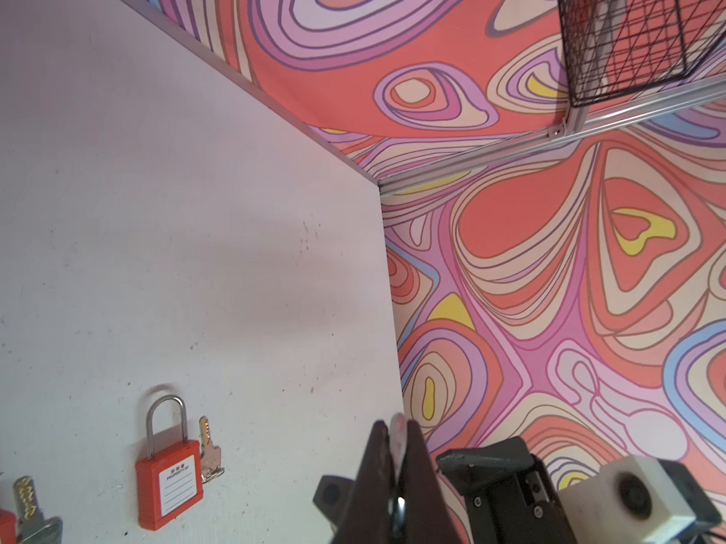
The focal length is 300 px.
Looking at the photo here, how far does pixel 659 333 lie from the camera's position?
52.4cm

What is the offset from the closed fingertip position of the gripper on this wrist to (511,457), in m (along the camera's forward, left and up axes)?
(0.119, -0.100, -0.077)

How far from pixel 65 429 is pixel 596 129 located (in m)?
0.87

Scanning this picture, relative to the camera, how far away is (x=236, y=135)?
1.293 ft

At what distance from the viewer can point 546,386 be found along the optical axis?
613 millimetres

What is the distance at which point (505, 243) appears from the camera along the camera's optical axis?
2.208ft

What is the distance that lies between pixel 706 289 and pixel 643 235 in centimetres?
13.2

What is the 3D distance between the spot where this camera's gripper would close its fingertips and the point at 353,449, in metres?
0.47

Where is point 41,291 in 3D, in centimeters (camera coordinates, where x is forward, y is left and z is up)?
(22.8, 21.5, -1.2)

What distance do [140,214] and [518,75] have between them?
1.853 ft

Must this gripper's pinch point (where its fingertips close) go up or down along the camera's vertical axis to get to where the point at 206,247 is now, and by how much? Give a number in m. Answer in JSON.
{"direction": "up", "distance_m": 0.074}

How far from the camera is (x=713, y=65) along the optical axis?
18.80 inches

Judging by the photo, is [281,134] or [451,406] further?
[451,406]

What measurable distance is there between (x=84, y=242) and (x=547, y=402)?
75.3 cm

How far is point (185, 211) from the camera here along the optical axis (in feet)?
1.06

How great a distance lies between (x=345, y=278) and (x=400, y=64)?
0.34m

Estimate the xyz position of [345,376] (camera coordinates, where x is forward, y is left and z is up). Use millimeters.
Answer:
(522, 26, -164)

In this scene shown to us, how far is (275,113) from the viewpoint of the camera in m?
0.47

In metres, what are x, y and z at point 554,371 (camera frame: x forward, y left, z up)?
(0.608, -0.405, -0.196)

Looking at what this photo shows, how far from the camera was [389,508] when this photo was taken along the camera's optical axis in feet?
0.21

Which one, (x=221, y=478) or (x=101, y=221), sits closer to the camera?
(x=101, y=221)

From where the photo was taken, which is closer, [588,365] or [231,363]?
[231,363]

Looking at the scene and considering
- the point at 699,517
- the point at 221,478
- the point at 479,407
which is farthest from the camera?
the point at 479,407

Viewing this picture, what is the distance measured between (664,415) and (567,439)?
0.17m

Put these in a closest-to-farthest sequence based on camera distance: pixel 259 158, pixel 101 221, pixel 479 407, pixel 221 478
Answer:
pixel 101 221
pixel 221 478
pixel 259 158
pixel 479 407

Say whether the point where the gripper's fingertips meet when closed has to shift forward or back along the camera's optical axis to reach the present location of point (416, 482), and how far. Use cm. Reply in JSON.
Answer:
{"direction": "back", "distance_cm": 2.6}

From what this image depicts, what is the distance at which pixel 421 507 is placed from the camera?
0.06 metres
